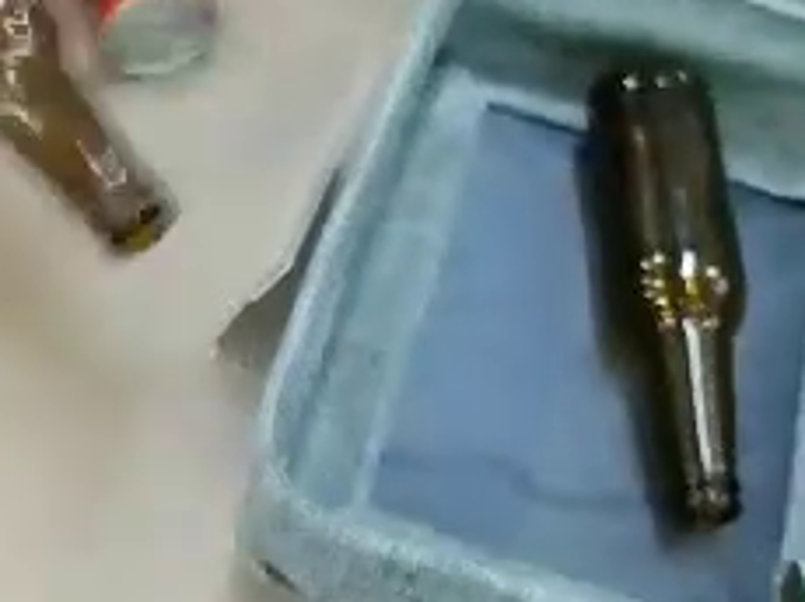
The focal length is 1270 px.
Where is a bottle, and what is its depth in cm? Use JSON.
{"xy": [663, 218], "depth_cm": 48.5}
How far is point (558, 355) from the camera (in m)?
0.491
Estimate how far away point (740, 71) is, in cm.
53.1
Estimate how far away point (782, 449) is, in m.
0.478
